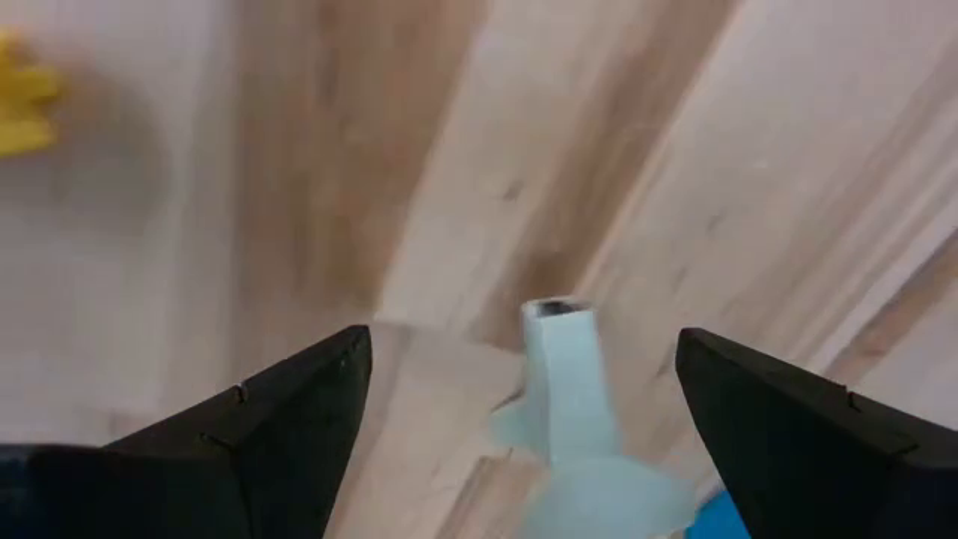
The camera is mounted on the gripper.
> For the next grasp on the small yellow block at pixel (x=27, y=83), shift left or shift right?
Left
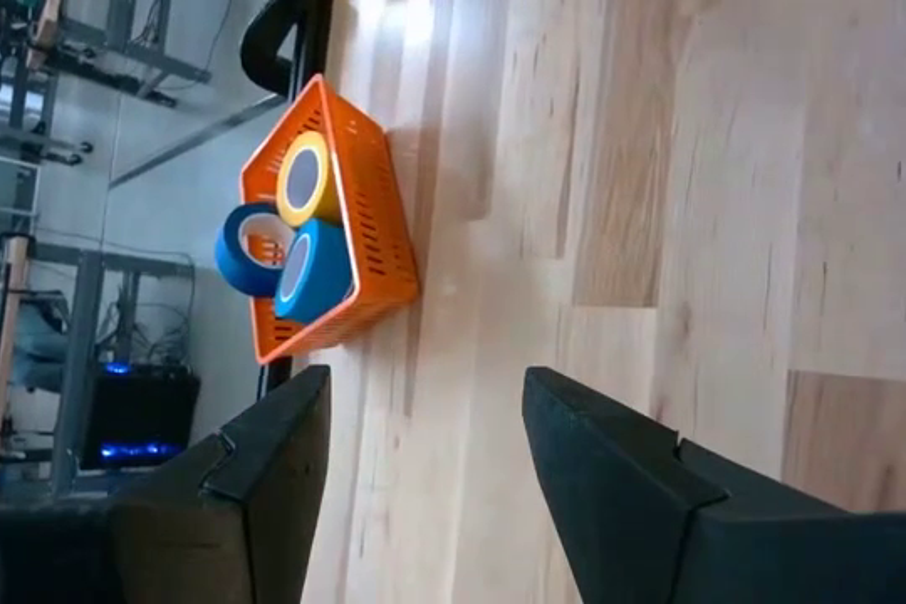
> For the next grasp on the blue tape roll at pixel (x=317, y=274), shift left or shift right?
Left
